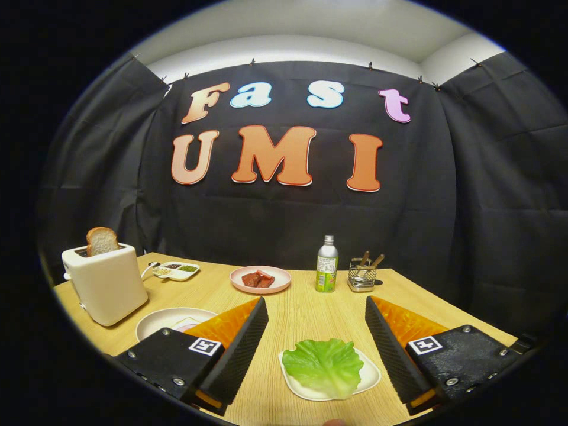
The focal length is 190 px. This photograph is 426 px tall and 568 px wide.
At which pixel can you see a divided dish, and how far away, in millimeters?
[176,270], 607 millimeters

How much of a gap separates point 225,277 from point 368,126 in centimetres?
96.5

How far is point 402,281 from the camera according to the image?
22.11 inches

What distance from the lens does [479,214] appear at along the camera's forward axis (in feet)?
1.708

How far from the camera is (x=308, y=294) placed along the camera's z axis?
536mm

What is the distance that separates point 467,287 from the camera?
51.1cm

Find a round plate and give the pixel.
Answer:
(162, 319)

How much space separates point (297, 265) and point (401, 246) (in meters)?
0.505

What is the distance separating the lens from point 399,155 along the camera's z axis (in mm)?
757

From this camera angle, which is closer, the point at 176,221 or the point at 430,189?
the point at 430,189

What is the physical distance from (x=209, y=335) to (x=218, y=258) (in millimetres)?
927

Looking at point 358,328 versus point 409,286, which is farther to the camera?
point 409,286

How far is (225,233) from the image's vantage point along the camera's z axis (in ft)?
3.029

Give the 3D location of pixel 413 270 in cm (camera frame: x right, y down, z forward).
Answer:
(61.5, 32.2, 74.8)

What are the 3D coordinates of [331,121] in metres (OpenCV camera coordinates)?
(0.201, -0.498, 0.802)

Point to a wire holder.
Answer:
(362,276)

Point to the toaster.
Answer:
(105, 283)

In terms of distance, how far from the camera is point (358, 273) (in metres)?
0.526

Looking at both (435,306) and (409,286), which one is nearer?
(435,306)

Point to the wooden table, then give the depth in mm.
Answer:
(301, 307), 454 mm

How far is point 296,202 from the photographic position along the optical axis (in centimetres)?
85.6

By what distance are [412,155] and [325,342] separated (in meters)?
0.931

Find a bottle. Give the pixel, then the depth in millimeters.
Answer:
(326, 265), 533 millimeters
